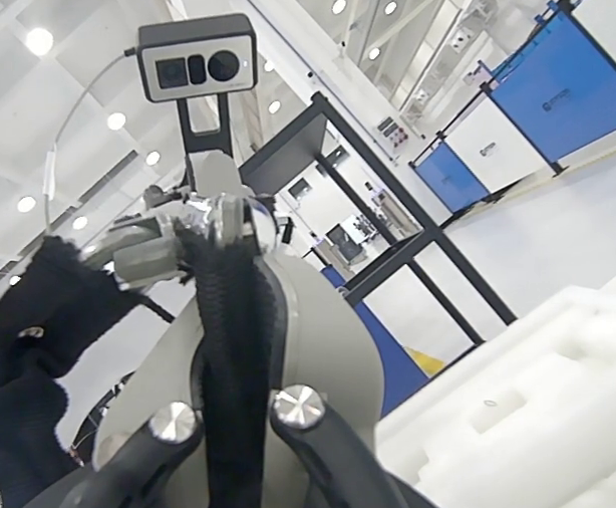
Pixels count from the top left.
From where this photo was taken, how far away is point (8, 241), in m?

It's 6.23 m away.

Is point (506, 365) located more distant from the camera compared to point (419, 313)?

no

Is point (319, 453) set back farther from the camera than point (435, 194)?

no

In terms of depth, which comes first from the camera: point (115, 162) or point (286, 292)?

Point (286, 292) is the nearer one.

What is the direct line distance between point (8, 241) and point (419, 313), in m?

It comes to 5.73 m.

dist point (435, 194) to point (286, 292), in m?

~5.45 m

